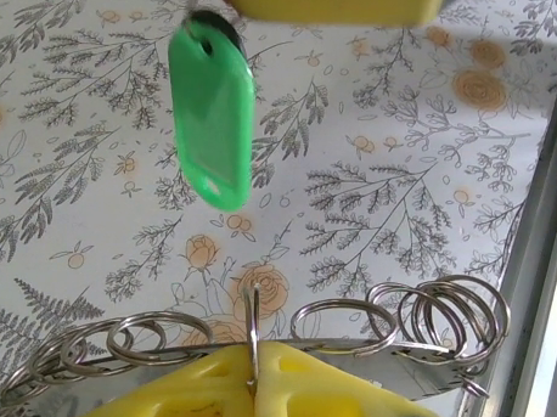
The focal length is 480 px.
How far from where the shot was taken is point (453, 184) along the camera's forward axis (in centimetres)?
30.1

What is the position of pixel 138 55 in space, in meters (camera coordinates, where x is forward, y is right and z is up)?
(0.316, -0.096, 0.105)

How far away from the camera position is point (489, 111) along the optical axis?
0.336 metres

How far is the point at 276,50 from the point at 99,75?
124mm

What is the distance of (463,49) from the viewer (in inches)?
14.31

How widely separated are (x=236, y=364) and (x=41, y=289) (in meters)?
0.189

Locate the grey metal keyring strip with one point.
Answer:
(339, 328)

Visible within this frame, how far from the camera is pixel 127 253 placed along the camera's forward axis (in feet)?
0.816

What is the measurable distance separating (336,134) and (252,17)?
228 mm

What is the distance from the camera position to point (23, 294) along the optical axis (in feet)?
0.756

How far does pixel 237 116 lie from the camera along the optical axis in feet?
0.302

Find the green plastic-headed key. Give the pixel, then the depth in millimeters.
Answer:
[212,110], 94 millimeters

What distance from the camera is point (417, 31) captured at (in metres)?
0.367

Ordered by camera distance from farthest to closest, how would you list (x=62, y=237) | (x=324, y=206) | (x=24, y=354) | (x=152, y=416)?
(x=324, y=206) → (x=62, y=237) → (x=24, y=354) → (x=152, y=416)

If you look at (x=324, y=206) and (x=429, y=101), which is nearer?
(x=324, y=206)

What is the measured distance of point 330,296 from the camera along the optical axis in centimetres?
25.4

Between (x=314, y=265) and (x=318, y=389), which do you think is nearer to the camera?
(x=318, y=389)

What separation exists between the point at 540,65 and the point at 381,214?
0.196 metres

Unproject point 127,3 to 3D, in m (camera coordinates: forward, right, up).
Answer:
(0.340, -0.112, 0.153)
